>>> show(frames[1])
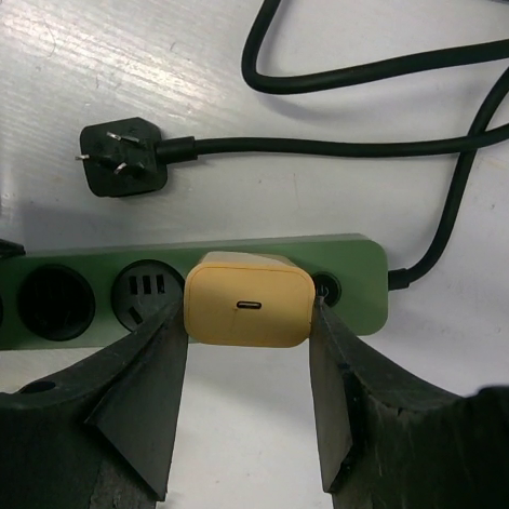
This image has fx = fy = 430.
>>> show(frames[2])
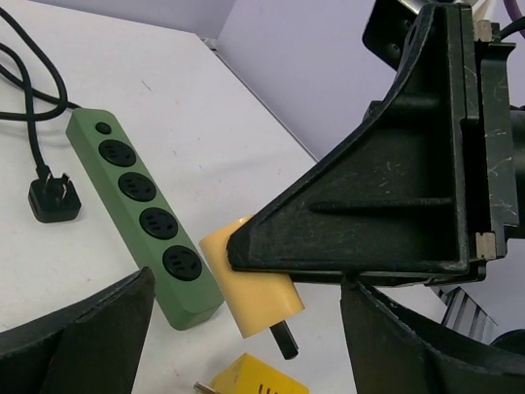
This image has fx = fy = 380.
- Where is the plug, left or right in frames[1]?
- left
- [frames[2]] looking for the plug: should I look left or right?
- left
